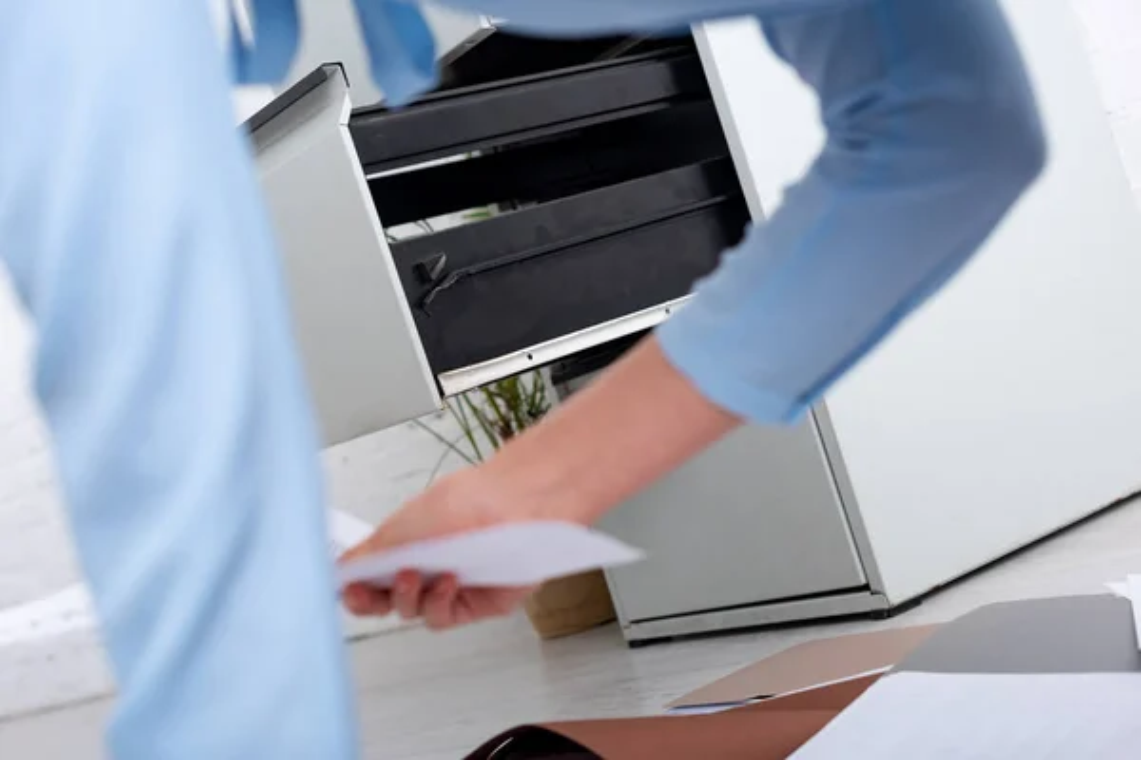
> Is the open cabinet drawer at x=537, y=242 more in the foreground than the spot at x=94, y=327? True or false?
false
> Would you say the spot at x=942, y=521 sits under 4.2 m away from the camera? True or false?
true
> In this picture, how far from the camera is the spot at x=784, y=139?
2.3 m
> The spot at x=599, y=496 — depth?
1.3 m
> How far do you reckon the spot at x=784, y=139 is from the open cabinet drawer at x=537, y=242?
0.3 m
